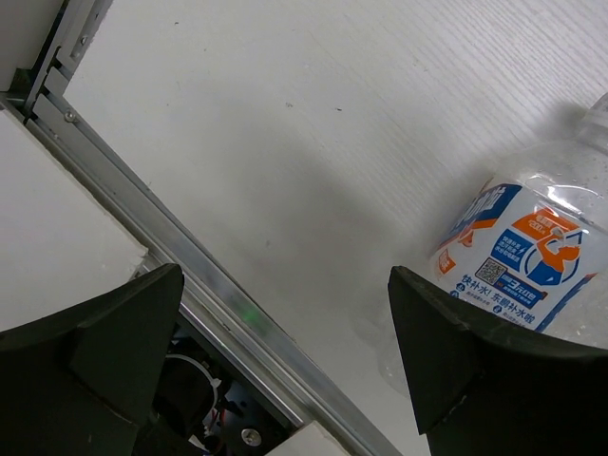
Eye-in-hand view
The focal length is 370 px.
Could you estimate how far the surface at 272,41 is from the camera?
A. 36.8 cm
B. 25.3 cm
B
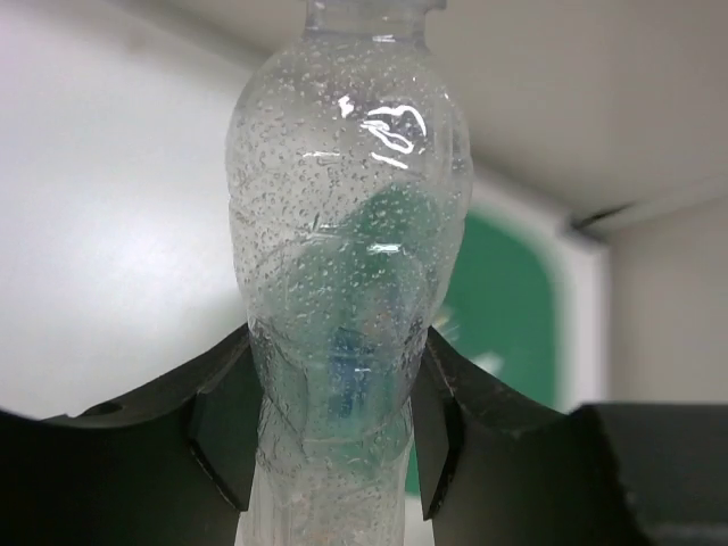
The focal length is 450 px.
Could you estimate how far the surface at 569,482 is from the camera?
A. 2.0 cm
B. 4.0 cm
B
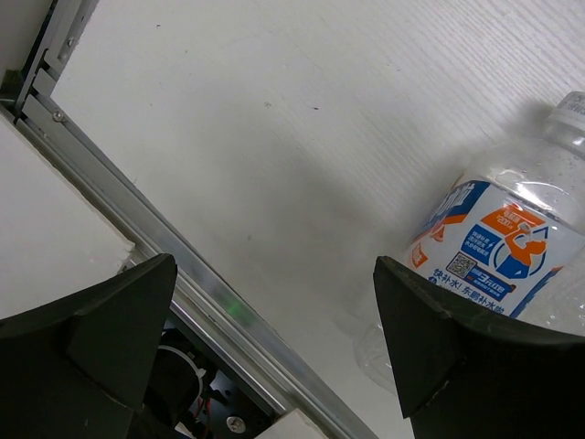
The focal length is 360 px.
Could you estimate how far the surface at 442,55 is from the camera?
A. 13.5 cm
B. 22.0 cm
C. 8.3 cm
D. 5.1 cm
B
